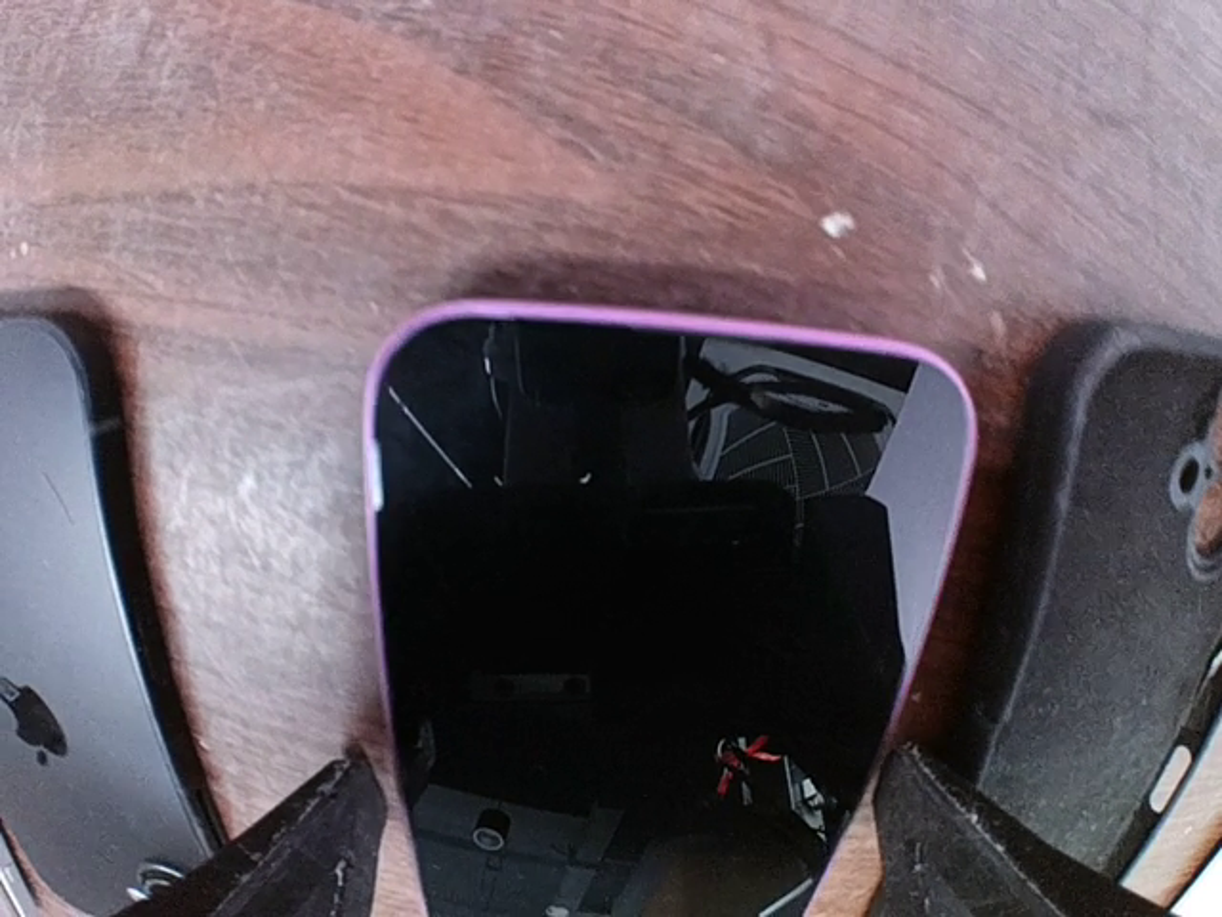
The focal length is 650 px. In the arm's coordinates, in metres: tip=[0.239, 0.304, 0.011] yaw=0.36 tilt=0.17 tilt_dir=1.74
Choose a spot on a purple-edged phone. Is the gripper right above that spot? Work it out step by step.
Purple-edged phone: pixel (650, 633)
Spot straight below the gripper: (630, 801)
Offset right in the image ≈ 0.003 m
Offset up in the image ≈ 0.034 m
Image right, in the arm's axes = (cos(yaw), sin(yaw)) = (cos(0.36), sin(0.36)) = (0.936, 0.352)
Image up, in the arm's axes = (-sin(yaw), cos(yaw)) = (-0.352, 0.936)
Move = offset right · image right + offset up · image up = 0.003 · (0.936, 0.352) + 0.034 · (-0.352, 0.936) = (-0.009, 0.033) m
New position = tip + move = (0.239, 0.304) + (-0.009, 0.033) = (0.230, 0.337) m
Length of the move = √((-0.009)² + 0.033²) = 0.034 m
Lined up (within 0.02 m)? 0.034 ≥ 0.02, so no
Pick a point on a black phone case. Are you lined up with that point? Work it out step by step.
Black phone case: pixel (1117, 612)
Spot straight below the gripper: (630, 801)
Offset right in the image ≈ 0.082 m
Offset up in the image ≈ 0.028 m
Image right, in the arm's axes = (cos(yaw), sin(yaw)) = (cos(0.36), sin(0.36)) = (0.936, 0.352)
Image up, in the arm's axes = (-sin(yaw), cos(yaw)) = (-0.352, 0.936)
Move = offset right · image right + offset up · image up = 0.082 · (0.936, 0.352) + 0.028 · (-0.352, 0.936) = (0.067, 0.055) m
New position = tip + move = (0.239, 0.304) + (0.067, 0.055) = (0.306, 0.359) m
Length of the move = √(0.067² + 0.055²) = 0.087 m
Lined up (within 0.02 m)? 0.087 ≥ 0.02, so no
